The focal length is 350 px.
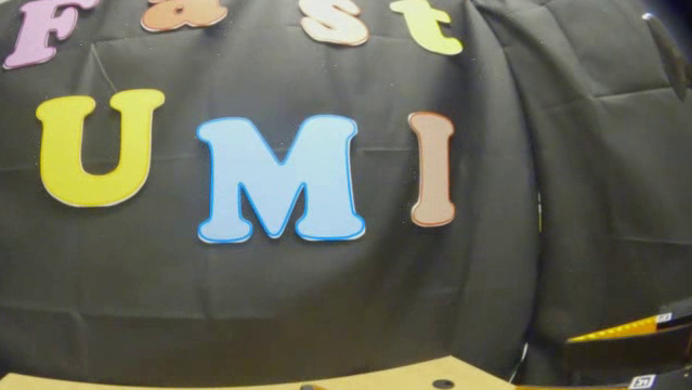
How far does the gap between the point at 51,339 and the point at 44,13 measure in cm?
90.1

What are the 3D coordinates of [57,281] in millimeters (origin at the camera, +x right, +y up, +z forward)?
(-549, -186, 481)

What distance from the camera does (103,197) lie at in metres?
0.53

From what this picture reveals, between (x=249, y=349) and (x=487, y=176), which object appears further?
(x=487, y=176)

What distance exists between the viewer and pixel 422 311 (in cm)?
77.4

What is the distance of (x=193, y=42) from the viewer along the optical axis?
24.38 inches

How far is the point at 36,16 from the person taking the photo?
0.49m

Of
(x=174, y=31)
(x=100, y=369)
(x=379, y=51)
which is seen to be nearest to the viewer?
(x=100, y=369)

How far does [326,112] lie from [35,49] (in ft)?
2.26

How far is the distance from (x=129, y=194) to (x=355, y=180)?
449mm

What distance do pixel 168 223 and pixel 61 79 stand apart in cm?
44.6

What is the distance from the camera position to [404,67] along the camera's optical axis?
0.79 metres

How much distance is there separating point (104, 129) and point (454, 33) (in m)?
0.91

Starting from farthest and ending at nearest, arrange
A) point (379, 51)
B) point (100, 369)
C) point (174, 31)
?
1. point (379, 51)
2. point (174, 31)
3. point (100, 369)

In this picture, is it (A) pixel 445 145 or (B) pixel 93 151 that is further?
(A) pixel 445 145

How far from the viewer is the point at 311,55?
71.1 cm

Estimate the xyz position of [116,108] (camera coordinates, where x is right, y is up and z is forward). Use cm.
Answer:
(-42.8, 21.2, 55.5)

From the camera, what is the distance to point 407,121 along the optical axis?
77.8 centimetres

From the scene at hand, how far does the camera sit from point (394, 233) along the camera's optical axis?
0.75 metres

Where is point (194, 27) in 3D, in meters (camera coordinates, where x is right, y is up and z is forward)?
(-0.283, 0.428, 0.627)

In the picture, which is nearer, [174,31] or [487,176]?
[174,31]

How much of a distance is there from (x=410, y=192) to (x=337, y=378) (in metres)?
0.49

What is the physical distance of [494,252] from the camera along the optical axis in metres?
0.79
